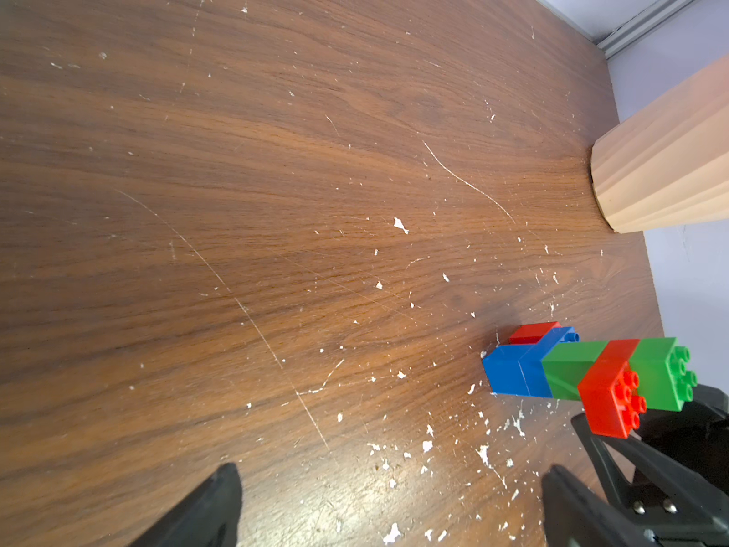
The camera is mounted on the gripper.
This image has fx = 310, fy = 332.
How far back from the lens is the spot at pixel <264, 482>, in millimeters? It's roughly 173 mm from the lens.
Which would the camera see as farther away: the spot at pixel <436, 109> or the spot at pixel <656, 421>? That would be the spot at pixel <436, 109>.
is the spot at pixel <396, 475> more distant from the lens than the spot at pixel <629, 193>
True or false? false
Give the depth of the spot at pixel <712, 412> relative to the camera. In millimeters, please. It's roughly 191 mm from the lens.
How far into the scene is the spot at pixel <412, 130>, counting from the camera, in millimeters? Looks like 281 mm.
Distance between the spot at pixel <412, 130> and the spot at pixel <396, 475> please
In millimeters, please. Best guess: 266 mm.
Find the distance between the spot at pixel <656, 421> and the spot at pixel <712, 412>. In millimeters, please. I get 33 mm.
Tell me how far it is between the spot at pixel <264, 482> and the spot at pixel <436, 109>. In millimeters, please. Roughly 318 mm in a straight line.
